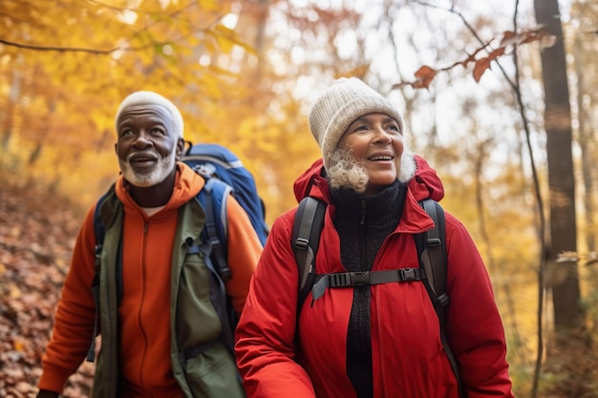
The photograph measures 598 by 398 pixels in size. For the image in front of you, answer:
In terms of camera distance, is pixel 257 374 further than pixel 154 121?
No

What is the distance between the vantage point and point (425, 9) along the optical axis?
9898 mm

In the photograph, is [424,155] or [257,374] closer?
[257,374]

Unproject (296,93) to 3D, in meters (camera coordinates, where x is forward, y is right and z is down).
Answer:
(11.83, -0.06, -2.79)

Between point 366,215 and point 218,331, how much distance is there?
3.76ft

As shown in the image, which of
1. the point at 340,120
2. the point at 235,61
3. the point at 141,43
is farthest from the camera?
the point at 235,61

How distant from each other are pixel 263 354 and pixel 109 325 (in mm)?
1195

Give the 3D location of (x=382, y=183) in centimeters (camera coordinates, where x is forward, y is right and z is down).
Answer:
(211, 39, -7)

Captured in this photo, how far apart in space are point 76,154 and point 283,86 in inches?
203

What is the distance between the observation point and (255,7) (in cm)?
1150

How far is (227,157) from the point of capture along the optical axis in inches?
131

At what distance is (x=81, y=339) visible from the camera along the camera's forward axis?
3.03m

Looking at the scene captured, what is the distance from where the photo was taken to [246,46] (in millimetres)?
3547

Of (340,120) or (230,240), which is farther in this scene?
(230,240)

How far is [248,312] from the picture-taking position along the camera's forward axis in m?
2.04

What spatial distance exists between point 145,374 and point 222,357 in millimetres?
449

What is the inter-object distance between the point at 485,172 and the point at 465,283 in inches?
374

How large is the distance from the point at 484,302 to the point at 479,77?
1.41 metres

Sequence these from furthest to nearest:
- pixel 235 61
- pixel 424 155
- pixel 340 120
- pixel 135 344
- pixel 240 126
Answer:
pixel 235 61 > pixel 424 155 > pixel 240 126 > pixel 135 344 > pixel 340 120

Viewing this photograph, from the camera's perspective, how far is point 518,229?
465 inches

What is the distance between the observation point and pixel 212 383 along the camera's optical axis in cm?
249

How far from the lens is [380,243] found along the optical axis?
2055 millimetres

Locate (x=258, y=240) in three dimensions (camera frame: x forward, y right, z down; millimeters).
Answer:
(2916, -264, 267)
